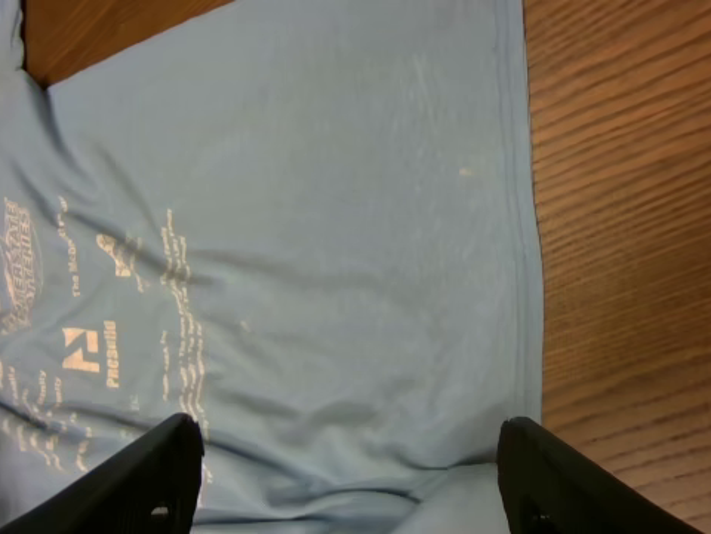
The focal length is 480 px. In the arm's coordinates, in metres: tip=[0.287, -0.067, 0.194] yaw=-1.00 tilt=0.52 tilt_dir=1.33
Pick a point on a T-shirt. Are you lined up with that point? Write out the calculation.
T-shirt: at (212, 236)
Spot straight below the gripper: (475, 305)
Gap right in the image ~ -0.190 m
Gap up in the image ~ 0.040 m
Image right, in the arm's axes = (cos(yaw), sin(yaw)) = (cos(-1.00), sin(-1.00)) = (0.540, -0.841)
Image up, in the arm's axes = (-sin(yaw), cos(yaw)) = (0.841, 0.540)
Move = gap right * image right + gap up * image up = -0.190 * (0.540, -0.841) + 0.040 * (0.841, 0.540) = (-0.069, 0.181) m
Goal = tip + move = (0.287, -0.067) + (-0.069, 0.181) = (0.218, 0.114) m
Distance to move = sqrt((-0.069)**2 + 0.181**2) = 0.194 m
Lined up (within 0.02 m)? 0.194 >= 0.02, so no
